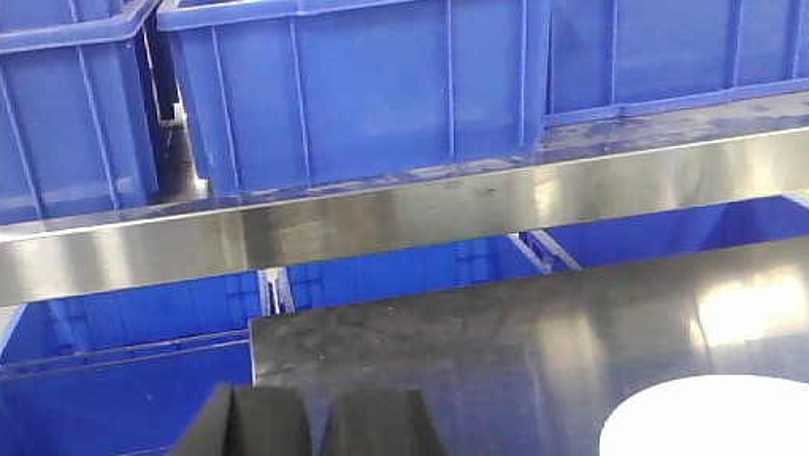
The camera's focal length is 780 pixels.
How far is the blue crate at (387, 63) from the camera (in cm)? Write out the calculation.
Physical size ≈ 31.8 cm
Edge pixels: (180, 88), (546, 45)
Size in pixels = sqrt((546 - 180)^2 + (88 - 45)^2) = 369 px
Depth = focal length * physical size / size in pixels = 780 * 31.8 / 369 = 67.2 cm
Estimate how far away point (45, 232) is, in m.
0.649
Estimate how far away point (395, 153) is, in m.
0.704
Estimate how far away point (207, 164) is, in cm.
69.5
